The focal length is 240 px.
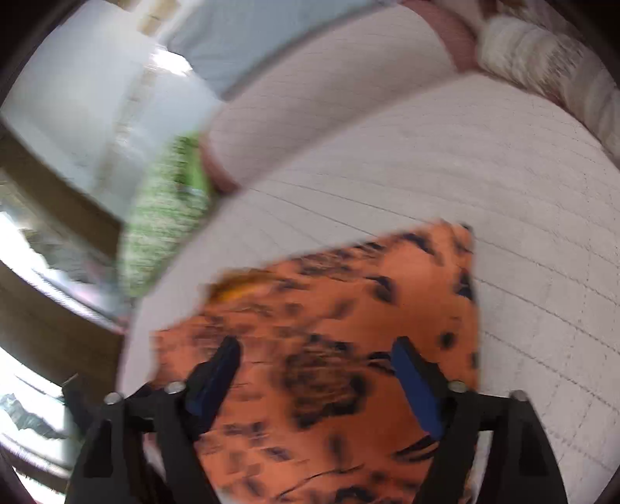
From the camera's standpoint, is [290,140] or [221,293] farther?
[290,140]

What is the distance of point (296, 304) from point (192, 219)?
0.49 meters

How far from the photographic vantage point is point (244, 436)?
0.16 meters

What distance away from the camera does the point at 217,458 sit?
162 mm

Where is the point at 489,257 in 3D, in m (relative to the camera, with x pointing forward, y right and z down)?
(0.146, 0.132, -0.011)

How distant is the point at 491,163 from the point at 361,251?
169 mm

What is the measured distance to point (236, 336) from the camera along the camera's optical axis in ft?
0.76

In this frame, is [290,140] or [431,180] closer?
[431,180]

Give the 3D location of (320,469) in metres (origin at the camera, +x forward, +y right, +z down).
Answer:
(0.117, 0.004, 0.129)

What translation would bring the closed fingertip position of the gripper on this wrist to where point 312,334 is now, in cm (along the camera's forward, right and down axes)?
(5.1, -0.2, 1.2)

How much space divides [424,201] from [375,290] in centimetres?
11.0

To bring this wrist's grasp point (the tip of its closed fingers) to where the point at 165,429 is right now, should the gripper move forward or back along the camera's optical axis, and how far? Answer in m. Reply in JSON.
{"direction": "back", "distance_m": 0.079}

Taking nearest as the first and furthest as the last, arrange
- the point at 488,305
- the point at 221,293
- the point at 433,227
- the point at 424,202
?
the point at 488,305, the point at 433,227, the point at 424,202, the point at 221,293

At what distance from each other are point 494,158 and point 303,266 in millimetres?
236

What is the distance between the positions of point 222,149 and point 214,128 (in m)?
0.07

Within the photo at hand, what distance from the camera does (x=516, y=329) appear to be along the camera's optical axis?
0.11 metres

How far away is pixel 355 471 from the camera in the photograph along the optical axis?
106mm

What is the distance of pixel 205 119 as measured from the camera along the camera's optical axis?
1.746 ft

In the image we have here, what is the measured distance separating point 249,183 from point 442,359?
0.55m

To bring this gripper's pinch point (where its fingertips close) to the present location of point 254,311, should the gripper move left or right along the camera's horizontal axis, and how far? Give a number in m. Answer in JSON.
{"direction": "left", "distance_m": 0.063}

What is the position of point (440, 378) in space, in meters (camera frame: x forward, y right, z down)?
(0.077, 0.049, 0.041)

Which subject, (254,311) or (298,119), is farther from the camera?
(298,119)

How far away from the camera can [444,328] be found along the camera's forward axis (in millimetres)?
125

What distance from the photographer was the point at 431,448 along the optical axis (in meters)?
0.09

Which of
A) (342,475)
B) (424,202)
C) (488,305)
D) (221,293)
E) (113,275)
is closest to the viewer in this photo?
(342,475)

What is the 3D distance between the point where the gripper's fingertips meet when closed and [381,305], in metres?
0.06

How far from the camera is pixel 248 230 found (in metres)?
0.40
